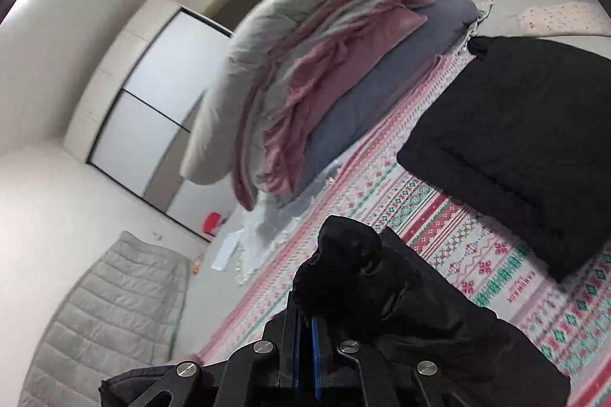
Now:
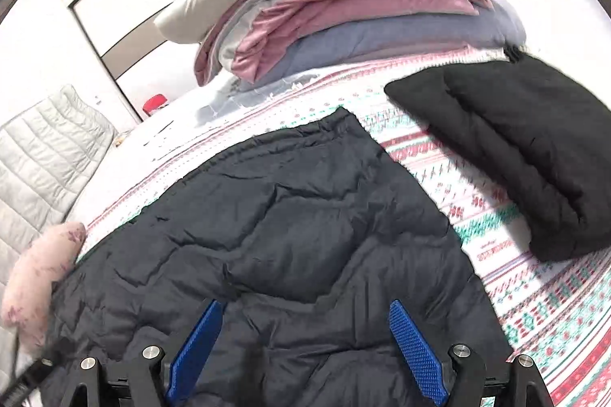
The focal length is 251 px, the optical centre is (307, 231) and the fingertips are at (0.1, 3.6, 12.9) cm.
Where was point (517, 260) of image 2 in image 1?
[542, 286]
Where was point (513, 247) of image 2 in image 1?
[537, 276]
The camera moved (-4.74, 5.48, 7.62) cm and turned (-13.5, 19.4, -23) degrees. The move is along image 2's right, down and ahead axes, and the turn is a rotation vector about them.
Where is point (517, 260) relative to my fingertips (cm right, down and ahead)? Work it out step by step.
Match in image 1: (542, 286)
Lens distortion: large, but it has little effect on this depth
Corrected for the turn = (542, 286) rotated by (13.5, -19.4, 23) degrees = (393, 275)
Parallax in x = 393 − 517 = -124 px
Pixels from centre = 393 − 307 = 86 px
Depth = (focal length × move right − pixels from centre × move ahead) / parallax = (251 × (-4.74) − 86 × 7.62) / (-124) = (-1189.74 − 655.32) / (-124) = -1845.06 / (-124) = 14.9 cm
Right of the camera ≈ 17.1 cm
Down from the camera ≈ 2.3 cm
From the fingertips = (right, down, depth) − fingertips = (17.1, 2.3, 14.9) − (0.1, 3.6, 12.9) = (17.0, -1.3, 2.0) cm
Is that point where the fingertips would close? no
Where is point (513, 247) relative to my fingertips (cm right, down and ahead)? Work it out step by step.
Match in image 1: (537, 276)
Lens distortion: large, but it has little effect on this depth
Corrected for the turn = (537, 276) rotated by (13.5, -19.4, 23) degrees = (394, 267)
Parallax in x = 394 − 513 = -119 px
Pixels from centre = 394 − 307 = 87 px
Depth = (focal length × move right − pixels from centre × move ahead) / parallax = (251 × (-4.74) − 87 × 7.62) / (-119) = (-1189.74 − 662.94) / (-119) = -1852.68 / (-119) = 15.6 cm
Right of the camera ≈ 17.2 cm
Down from the camera ≈ 1.3 cm
From the fingertips = (right, down, depth) − fingertips = (17.2, 1.3, 15.6) − (0.1, 3.6, 12.9) = (17.1, -2.3, 2.7) cm
Is that point where the fingertips would close? no
